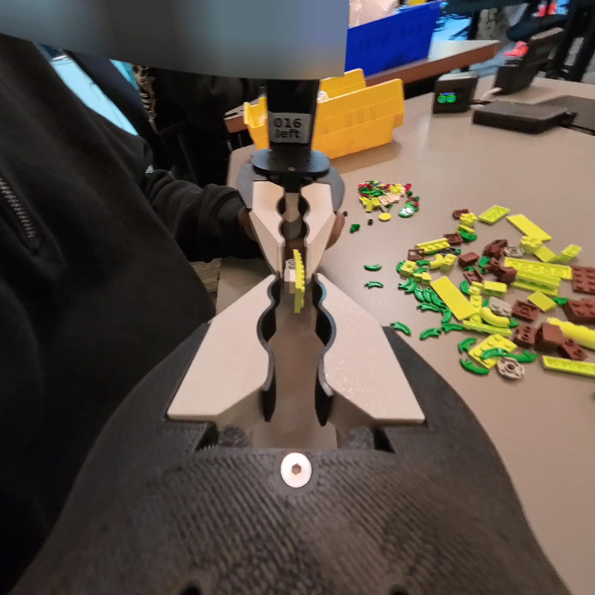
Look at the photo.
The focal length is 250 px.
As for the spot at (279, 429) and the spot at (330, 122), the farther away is the spot at (330, 122).
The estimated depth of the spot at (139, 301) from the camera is 0.226 m.
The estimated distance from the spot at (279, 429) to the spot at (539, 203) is 0.389 m.
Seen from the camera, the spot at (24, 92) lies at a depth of 0.195 m.
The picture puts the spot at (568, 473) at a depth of 0.144 m.
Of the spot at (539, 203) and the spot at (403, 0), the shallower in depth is the spot at (539, 203).
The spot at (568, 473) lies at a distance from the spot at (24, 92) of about 0.455 m.
